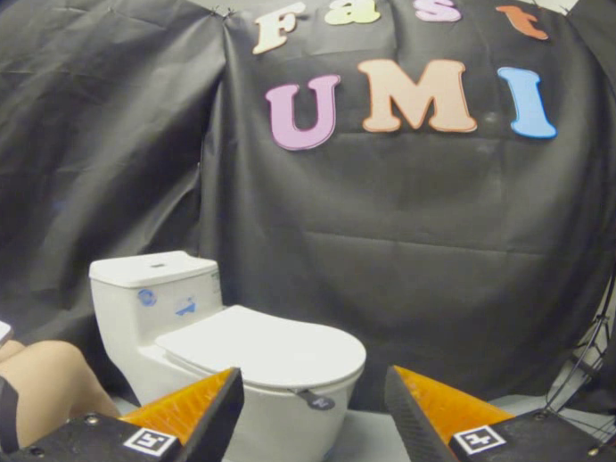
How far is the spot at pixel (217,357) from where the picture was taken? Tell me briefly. I'd say 0.497 m.
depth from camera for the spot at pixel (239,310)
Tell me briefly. It's roughly 0.816 m from the lens.
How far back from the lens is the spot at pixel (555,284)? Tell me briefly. Close to 0.605 m.
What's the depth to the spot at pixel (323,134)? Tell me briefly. The depth is 0.872 m.
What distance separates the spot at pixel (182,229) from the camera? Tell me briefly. It's roughly 0.888 m from the lens.
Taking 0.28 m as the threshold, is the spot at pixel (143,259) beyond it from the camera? Yes.
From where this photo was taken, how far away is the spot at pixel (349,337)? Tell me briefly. About 0.627 m from the camera.
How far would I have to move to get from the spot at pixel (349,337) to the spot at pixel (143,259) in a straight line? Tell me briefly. Around 0.581 m.
